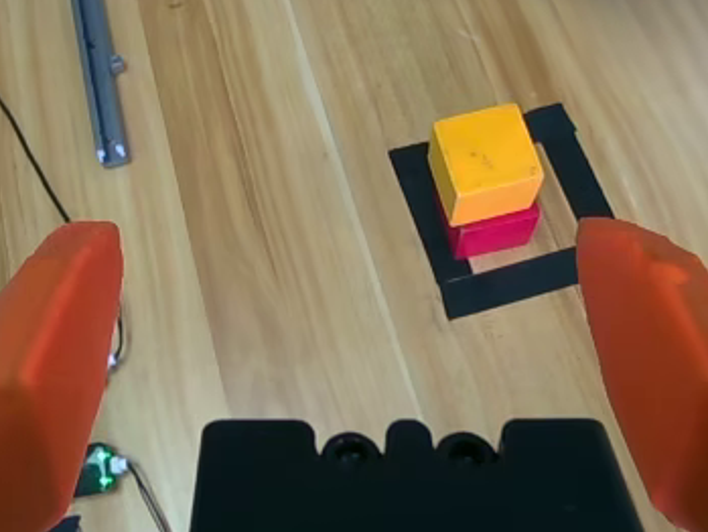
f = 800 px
Assuming the camera doesn't move, which way should the yellow cube near 483,157 be pushed sideways so it sits in the horizontal centre of the image? Answer: Left
is the yellow cube near 483,157 too wide for a gripper opening of 10cm? Reply YES or NO. Answer: NO
